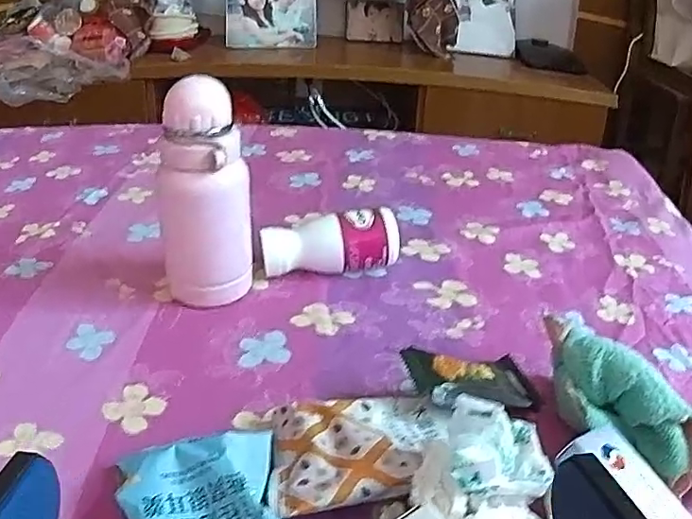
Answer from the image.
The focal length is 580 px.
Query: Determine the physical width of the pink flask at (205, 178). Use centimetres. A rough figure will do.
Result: I'd put it at 6 centimetres.
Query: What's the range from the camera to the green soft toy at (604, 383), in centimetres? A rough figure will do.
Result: The depth is 31 centimetres.
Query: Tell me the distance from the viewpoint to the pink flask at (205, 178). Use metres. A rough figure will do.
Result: Roughly 0.38 metres.
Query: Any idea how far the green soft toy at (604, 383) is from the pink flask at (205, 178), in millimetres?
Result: About 286 millimetres, straight-line.
